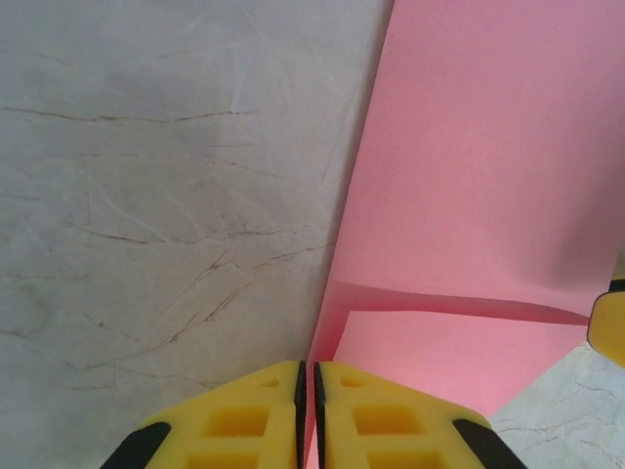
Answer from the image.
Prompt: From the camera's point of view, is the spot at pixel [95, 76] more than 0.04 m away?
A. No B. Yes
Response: B.

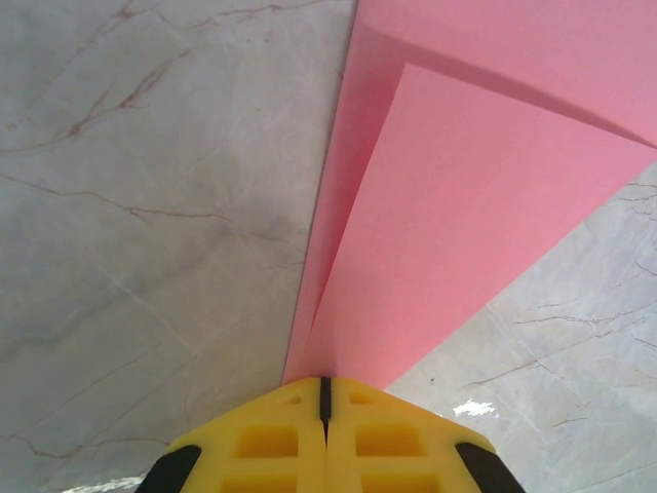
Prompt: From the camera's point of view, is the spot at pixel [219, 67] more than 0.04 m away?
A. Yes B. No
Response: A.

